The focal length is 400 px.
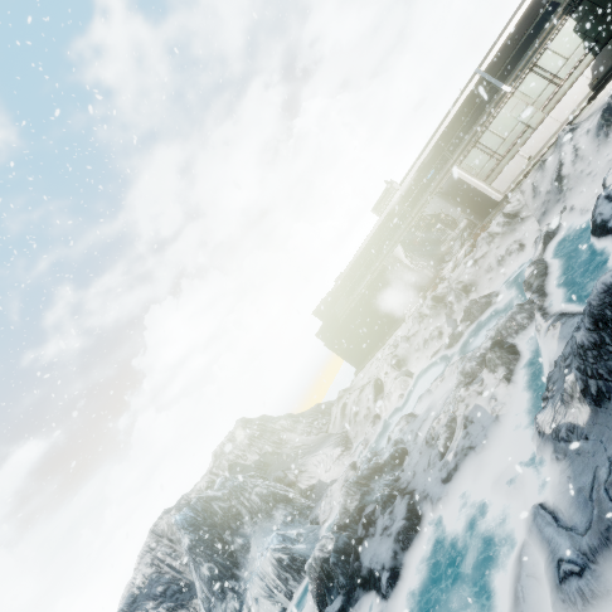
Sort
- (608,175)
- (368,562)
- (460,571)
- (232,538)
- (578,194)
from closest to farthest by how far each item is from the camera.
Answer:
(460,571), (368,562), (608,175), (578,194), (232,538)

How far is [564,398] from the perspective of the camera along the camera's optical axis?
294 inches

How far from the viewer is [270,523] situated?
65.4ft

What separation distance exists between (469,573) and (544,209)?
12882 millimetres

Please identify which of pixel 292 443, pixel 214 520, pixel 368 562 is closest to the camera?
pixel 368 562

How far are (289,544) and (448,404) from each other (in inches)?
386

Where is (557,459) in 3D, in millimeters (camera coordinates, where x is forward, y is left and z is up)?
(7406, -4354, -2610)

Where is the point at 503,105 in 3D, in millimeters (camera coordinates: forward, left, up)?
(17564, -8778, 9009)

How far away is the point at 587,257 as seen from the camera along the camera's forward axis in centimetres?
1159

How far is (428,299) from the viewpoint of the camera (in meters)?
20.5

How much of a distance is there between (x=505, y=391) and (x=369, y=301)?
49.1 ft

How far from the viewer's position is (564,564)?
5937 mm

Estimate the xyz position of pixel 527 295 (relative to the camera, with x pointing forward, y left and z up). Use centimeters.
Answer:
(1307, -701, 41)

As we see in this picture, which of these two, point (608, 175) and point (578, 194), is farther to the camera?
point (578, 194)

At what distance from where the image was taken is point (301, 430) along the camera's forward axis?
85.3 ft

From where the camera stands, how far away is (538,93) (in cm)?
1690

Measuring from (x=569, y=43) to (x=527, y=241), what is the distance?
328 inches

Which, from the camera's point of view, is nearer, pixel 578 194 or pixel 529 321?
pixel 529 321

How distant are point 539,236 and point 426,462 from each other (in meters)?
9.03

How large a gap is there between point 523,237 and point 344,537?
1241 centimetres

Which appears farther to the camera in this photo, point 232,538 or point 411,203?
point 411,203

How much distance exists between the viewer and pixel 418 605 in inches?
353

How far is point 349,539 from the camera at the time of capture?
38.8 ft
